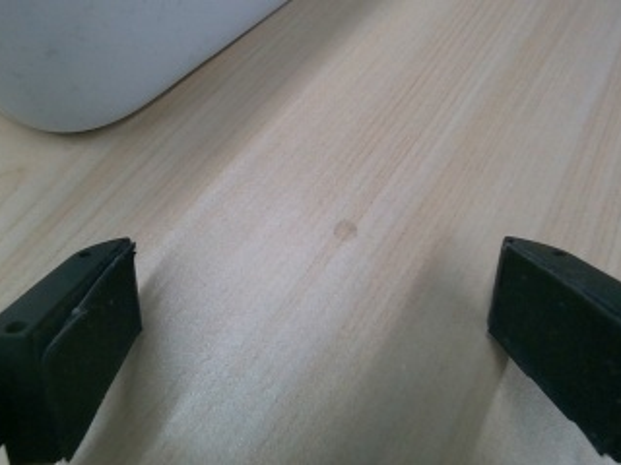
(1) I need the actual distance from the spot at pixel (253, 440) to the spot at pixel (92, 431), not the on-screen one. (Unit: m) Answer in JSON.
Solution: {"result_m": 0.035}
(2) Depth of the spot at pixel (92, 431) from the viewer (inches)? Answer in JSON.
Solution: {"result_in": 3.4}
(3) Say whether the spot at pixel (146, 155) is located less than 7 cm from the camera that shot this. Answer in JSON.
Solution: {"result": false}
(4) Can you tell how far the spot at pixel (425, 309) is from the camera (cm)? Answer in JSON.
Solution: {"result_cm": 10.7}
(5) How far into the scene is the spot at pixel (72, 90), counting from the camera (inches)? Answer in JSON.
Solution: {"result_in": 3.9}
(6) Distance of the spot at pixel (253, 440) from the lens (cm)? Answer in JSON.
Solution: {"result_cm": 8.9}
